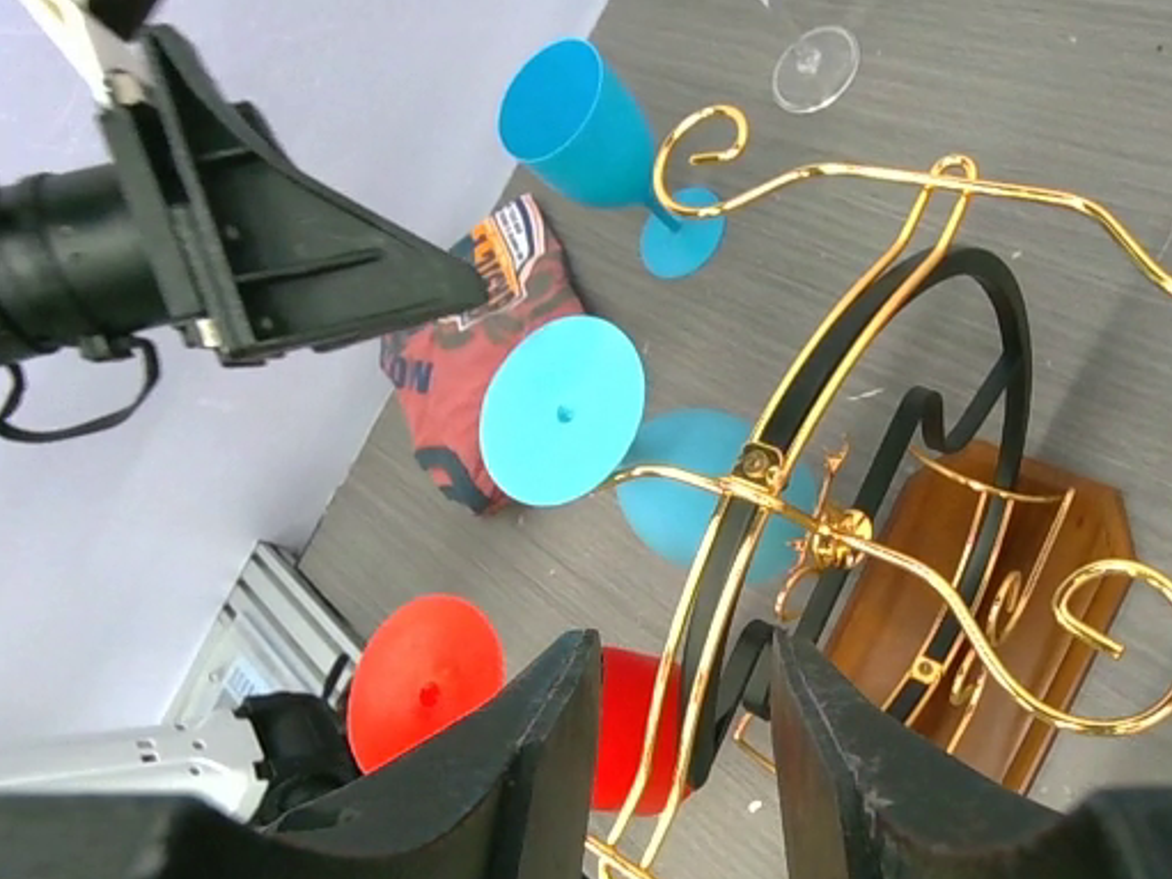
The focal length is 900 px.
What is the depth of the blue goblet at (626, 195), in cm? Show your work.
True size ≈ 18.0 cm
Edge pixels: (525, 65), (687, 273)
Size in the image = √((687 − 525)² + (273 − 65)²) = 264 px
Distance = focal length × true size / size in the image = 900 × 18.0 / 264 = 61.4 cm
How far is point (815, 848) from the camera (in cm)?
9.0
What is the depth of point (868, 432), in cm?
57.6
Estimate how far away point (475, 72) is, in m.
0.806
